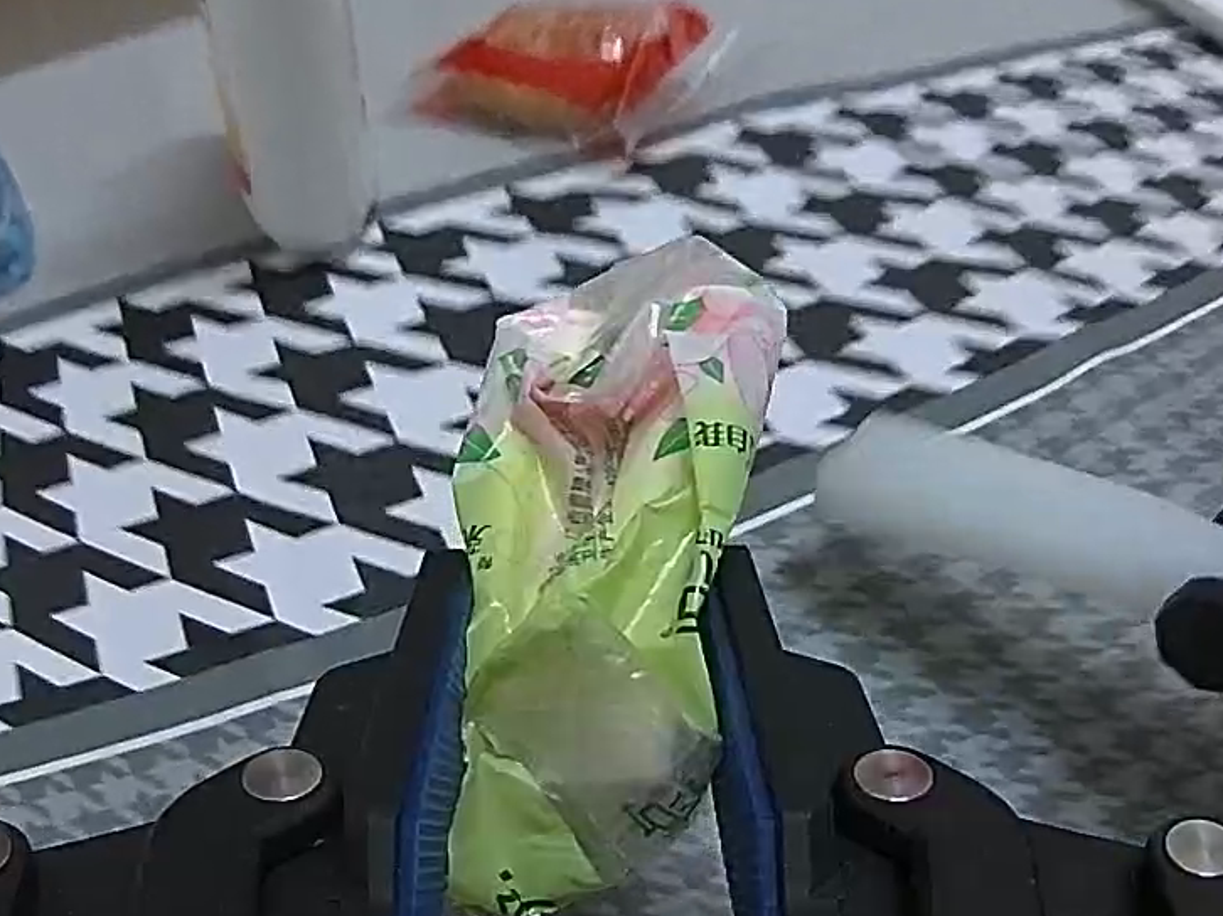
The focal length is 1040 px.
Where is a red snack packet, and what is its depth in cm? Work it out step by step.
Position in the image: (568, 58)
Edges: (421, 78), (690, 71)
Size in pixels = √((690 - 421)² + (78 - 71)²) = 269 px
Actual size ≈ 8.1 cm
Depth = focal length × actual size / size in pixels = 1040 × 8.1 / 269 = 31.3 cm
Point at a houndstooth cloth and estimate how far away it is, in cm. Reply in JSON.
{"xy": [240, 420], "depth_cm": 21.9}
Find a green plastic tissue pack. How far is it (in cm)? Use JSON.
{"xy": [610, 487], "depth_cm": 11.4}
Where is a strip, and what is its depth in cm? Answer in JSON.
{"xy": [998, 504], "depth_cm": 15.1}
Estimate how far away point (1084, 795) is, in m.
0.149
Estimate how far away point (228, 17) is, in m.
0.217
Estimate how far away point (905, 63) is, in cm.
33.7
